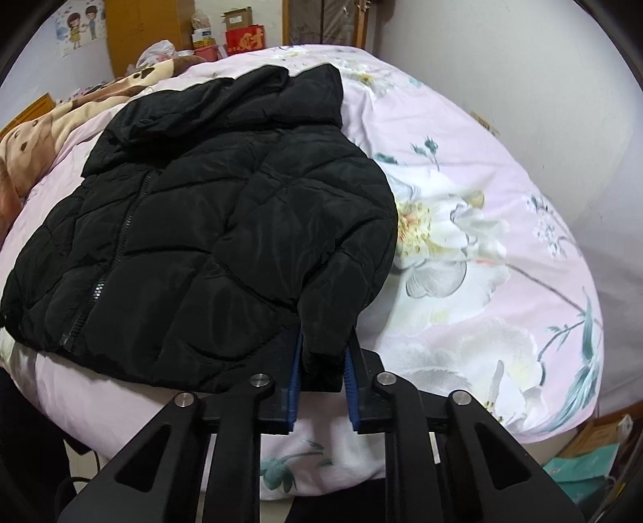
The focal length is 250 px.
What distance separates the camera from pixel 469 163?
241 millimetres

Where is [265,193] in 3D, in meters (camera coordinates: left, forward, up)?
(0.046, 0.195, 0.064)

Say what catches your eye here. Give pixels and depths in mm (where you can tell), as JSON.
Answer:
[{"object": "dangling cuff", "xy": [321, 357], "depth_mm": 102}, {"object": "wall", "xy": [523, 101]}]

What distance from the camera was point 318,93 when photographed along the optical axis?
28.3 centimetres

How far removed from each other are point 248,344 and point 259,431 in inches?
2.77

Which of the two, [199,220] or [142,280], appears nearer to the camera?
[142,280]

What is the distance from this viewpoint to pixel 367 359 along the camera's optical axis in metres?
0.092

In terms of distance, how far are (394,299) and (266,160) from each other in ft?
0.578

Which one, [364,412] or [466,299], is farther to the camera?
[466,299]

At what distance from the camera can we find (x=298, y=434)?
0.131 m

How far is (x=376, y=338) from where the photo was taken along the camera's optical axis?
14.2 cm

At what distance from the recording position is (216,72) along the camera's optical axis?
0.619 meters

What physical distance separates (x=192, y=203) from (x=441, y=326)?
0.707 feet

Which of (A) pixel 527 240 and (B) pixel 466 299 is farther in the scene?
(A) pixel 527 240

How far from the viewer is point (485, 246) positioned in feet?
0.579

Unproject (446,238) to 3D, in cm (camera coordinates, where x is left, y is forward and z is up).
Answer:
(-10.7, 19.2, 2.8)

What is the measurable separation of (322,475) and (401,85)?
22.12 inches

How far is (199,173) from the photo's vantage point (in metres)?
0.217
